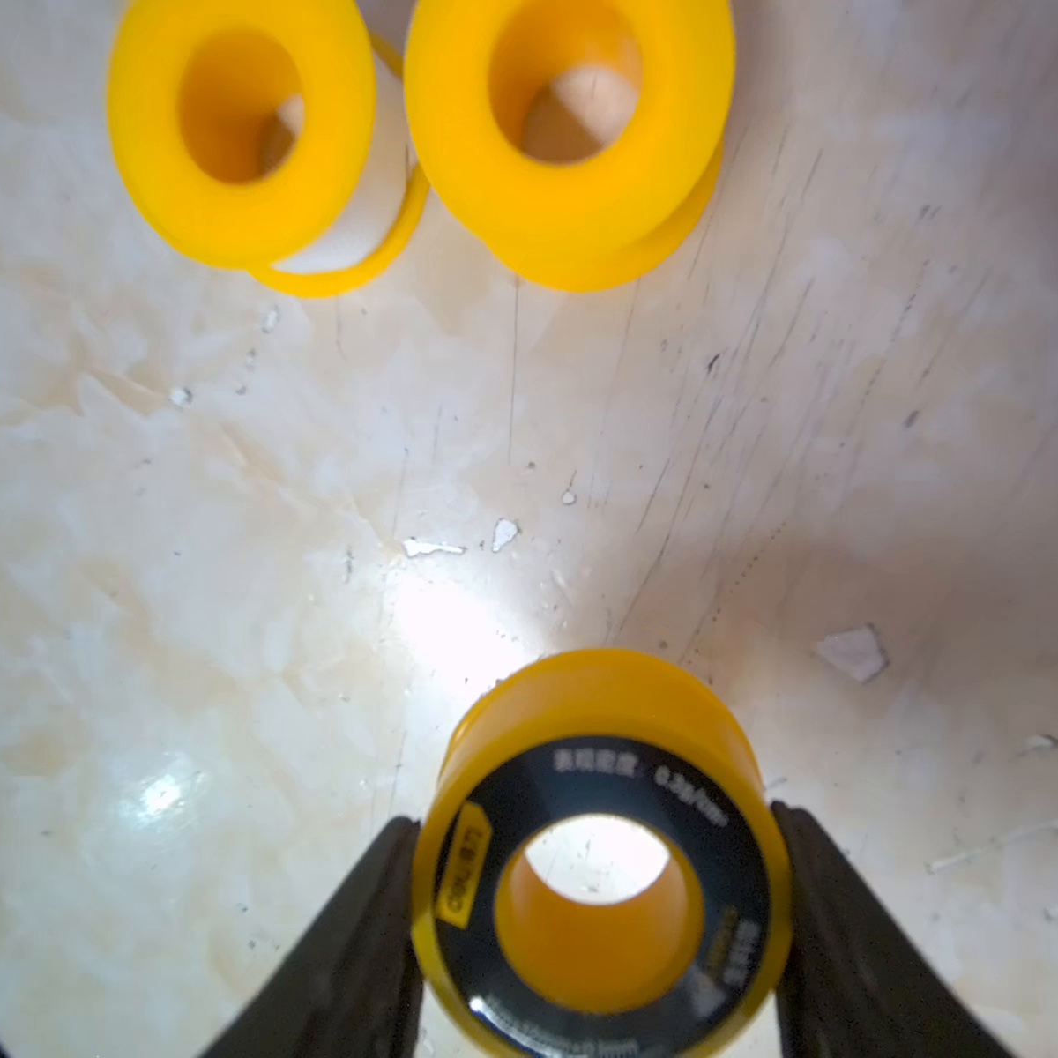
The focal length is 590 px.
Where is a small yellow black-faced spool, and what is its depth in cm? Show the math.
Position in the image: (604, 733)
Opposite edges: (416, 852), (786, 852)
Size in the image = 786 - 416 = 370 px
Actual size ≈ 4.8 cm
Distance = focal length · actual size / size in the image = 590 · 4.8 / 370 = 7.7 cm
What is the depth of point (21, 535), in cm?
15.7
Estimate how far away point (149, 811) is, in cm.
15.9
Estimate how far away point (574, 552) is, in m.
0.134
